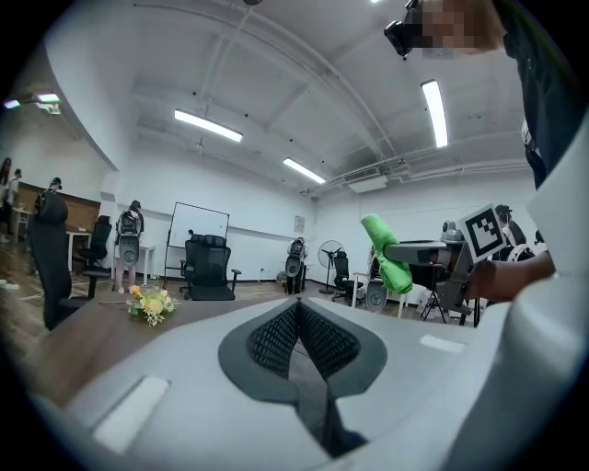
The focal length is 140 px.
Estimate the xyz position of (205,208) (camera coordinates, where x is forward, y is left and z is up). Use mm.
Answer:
(2817, 2053, 512)

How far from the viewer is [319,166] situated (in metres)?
3.461

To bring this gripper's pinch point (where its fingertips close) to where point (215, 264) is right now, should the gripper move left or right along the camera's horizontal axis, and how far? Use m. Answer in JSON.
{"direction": "left", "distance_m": 1.104}

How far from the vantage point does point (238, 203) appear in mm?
3326

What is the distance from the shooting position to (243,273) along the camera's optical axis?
3372 mm

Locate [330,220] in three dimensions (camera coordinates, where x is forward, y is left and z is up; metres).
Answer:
(4.390, -1.132, 0.340)

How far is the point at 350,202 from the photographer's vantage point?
3952 millimetres

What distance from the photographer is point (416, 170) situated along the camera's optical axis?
2358 millimetres

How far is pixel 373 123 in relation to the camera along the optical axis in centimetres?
200.9

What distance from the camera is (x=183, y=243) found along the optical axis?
231.2cm

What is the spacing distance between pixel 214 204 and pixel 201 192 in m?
0.423

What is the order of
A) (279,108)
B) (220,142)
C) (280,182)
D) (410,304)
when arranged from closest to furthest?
(279,108), (410,304), (220,142), (280,182)

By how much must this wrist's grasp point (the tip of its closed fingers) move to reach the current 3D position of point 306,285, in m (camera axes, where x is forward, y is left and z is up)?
(3.778, -0.317, -1.558)

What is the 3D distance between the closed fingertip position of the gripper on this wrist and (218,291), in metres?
1.842

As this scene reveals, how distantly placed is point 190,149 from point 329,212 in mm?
4290

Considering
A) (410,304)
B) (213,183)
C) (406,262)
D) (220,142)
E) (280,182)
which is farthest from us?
(280,182)

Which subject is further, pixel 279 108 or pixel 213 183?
pixel 213 183

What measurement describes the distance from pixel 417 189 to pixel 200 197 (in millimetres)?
5000

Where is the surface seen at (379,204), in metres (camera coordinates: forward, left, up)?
(3.249, -2.174, 0.679)

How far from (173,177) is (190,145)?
0.823m

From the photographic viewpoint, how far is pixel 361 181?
3017mm

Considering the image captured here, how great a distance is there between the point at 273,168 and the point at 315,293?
11.404ft

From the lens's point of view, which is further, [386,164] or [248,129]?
[386,164]

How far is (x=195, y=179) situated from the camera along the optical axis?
2659 millimetres

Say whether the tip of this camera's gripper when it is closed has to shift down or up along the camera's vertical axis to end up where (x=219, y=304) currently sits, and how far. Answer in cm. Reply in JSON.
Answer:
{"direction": "down", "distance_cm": 31.6}

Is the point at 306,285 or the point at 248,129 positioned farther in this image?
the point at 306,285

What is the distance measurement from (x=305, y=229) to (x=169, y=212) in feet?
12.625
